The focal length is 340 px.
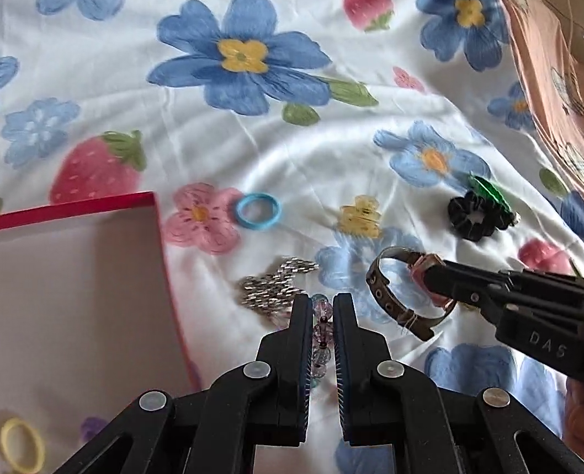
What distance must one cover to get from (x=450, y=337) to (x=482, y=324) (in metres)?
0.044

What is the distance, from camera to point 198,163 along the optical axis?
33.3 cm

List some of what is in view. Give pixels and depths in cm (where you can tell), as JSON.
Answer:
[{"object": "yellow hair tie", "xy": [22, 444]}, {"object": "blue ring-shaped hair tie", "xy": [256, 211]}, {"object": "beaded bracelet", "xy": [321, 337]}, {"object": "watch", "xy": [397, 290]}, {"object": "silver chain", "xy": [275, 290]}, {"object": "box", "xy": [58, 281], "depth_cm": 21.6}]

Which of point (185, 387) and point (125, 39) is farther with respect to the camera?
point (125, 39)

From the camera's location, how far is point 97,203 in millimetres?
240

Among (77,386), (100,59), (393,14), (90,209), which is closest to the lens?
(77,386)

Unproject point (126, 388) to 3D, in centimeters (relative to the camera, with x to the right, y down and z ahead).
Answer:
(-10.9, 9.9, 18.8)

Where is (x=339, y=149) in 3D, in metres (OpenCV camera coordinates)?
(0.054, -0.101, 0.382)

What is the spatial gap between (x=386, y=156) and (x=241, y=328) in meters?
0.270

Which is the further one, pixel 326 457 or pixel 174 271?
pixel 174 271

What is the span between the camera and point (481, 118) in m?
0.603

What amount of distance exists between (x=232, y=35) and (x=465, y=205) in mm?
429

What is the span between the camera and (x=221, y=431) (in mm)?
60

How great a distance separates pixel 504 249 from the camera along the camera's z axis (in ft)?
1.115

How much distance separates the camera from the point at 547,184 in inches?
20.43

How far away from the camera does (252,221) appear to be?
306 millimetres

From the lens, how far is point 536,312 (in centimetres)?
12.8

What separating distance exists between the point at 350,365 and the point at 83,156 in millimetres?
356
